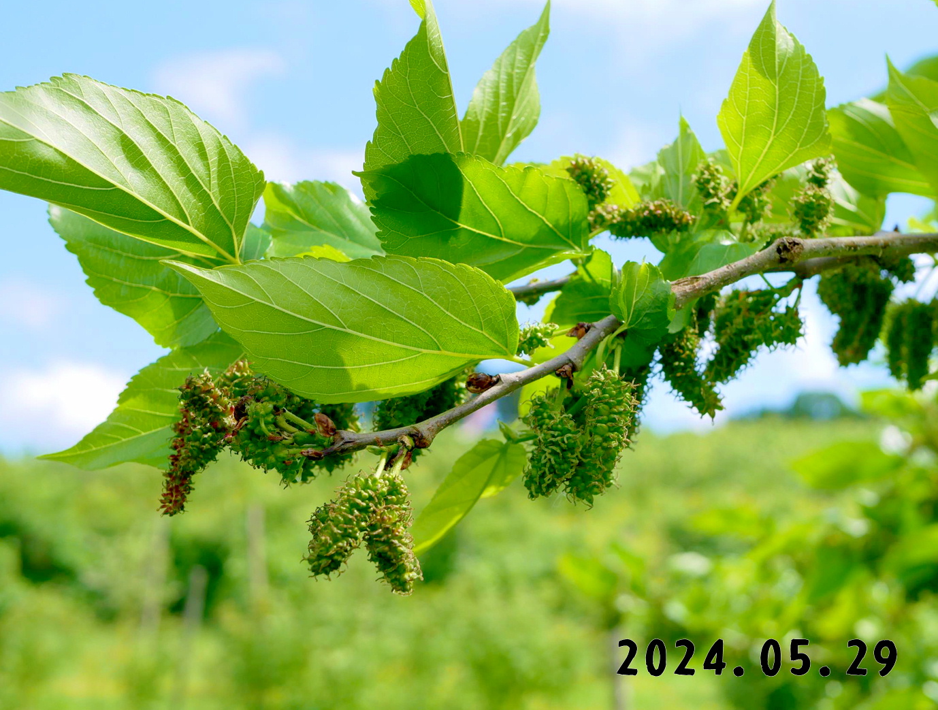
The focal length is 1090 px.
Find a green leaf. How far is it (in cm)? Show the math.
Position in the image: (359, 320)
Endpoints: (213, 312), (516, 332)
Span in the image = √((516 − 213)² + (332 − 312)²) = 304 px
Actual span ≈ 5.3 cm
Depth = focal length × actual span / span in the image = 1090 × 5.3 / 304 = 19.0 cm
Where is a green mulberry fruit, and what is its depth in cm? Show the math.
Position in the image: (602, 433)
Endpoints: (586, 504), (617, 372)
Span in the image = √((617 − 586)² + (504 − 372)²) = 136 px
Actual span ≈ 2.5 cm
Depth = focal length × actual span / span in the image = 1090 × 2.5 / 136 = 20.0 cm
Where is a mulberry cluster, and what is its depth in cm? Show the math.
Position in the image: (250, 429)
Endpoints: (173, 439), (357, 418)
Span in the image = √((357 − 173)² + (439 − 418)²) = 185 px
Actual span ≈ 3.4 cm
Depth = focal length × actual span / span in the image = 1090 × 3.4 / 185 = 20.0 cm
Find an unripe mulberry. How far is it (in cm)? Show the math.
Position in the image: (195, 437)
Endpoints: (169, 514), (214, 381)
Span in the image = √((214 − 169)² + (514 − 381)²) = 140 px
Actual span ≈ 2.6 cm
Depth = focal length × actual span / span in the image = 1090 × 2.6 / 140 = 20.2 cm
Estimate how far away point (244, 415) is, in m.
0.200
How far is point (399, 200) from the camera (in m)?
0.212
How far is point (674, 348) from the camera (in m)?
0.243
